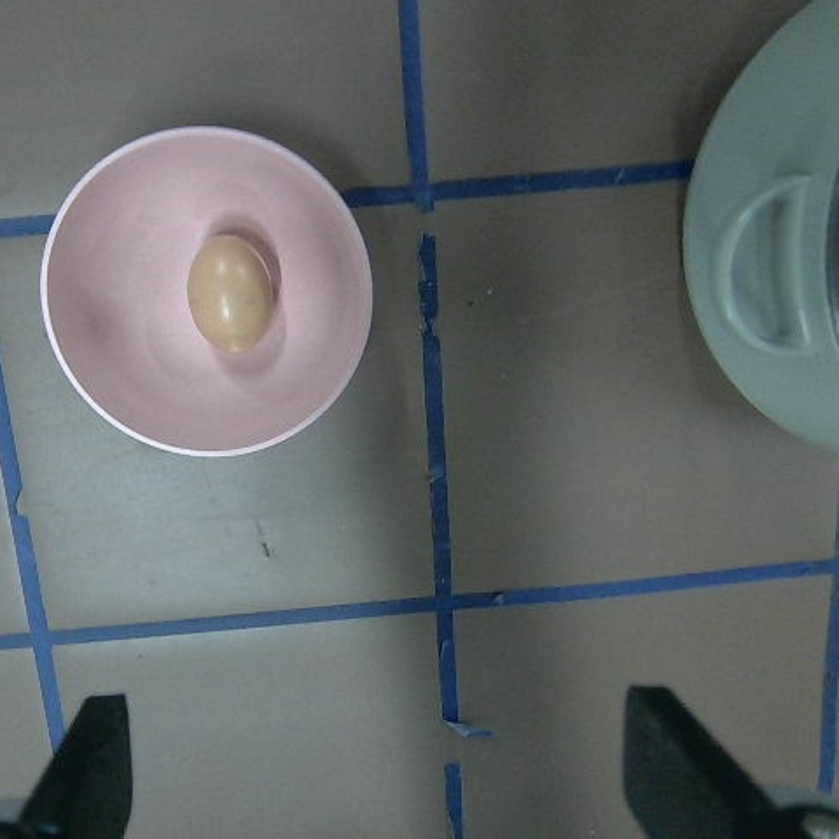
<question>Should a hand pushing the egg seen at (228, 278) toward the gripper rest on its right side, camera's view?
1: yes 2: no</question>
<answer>2</answer>
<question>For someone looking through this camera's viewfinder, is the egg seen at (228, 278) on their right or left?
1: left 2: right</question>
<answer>1</answer>
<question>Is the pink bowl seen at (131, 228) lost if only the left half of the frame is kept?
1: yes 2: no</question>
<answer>2</answer>
